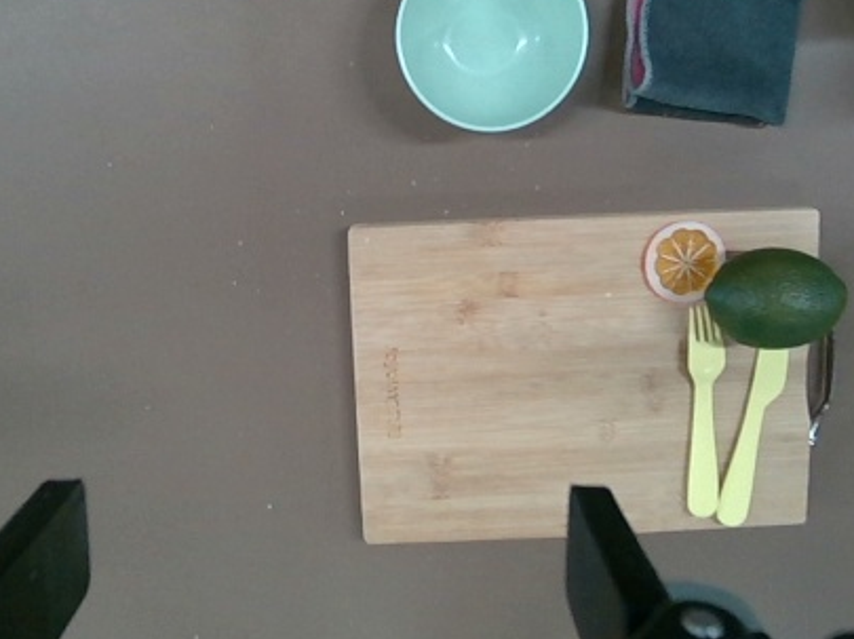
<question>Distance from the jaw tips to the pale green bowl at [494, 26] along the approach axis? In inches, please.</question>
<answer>The gripper's remaining advance to be level with the pale green bowl at [494, 26] is 15.7 inches.</answer>
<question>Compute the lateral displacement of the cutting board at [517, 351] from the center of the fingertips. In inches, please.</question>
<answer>Laterally, the cutting board at [517, 351] lies away from the gripper tips by 4.2 inches right.</answer>
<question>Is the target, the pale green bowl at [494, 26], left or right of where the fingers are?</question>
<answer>Measured against the claw, the pale green bowl at [494, 26] lies right.</answer>
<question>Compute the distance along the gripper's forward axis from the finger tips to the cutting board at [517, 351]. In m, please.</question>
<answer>Looking down the gripper's axis, the fingertips are behind the cutting board at [517, 351] by 0.408 metres.</answer>
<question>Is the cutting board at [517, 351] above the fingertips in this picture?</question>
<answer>Yes.</answer>
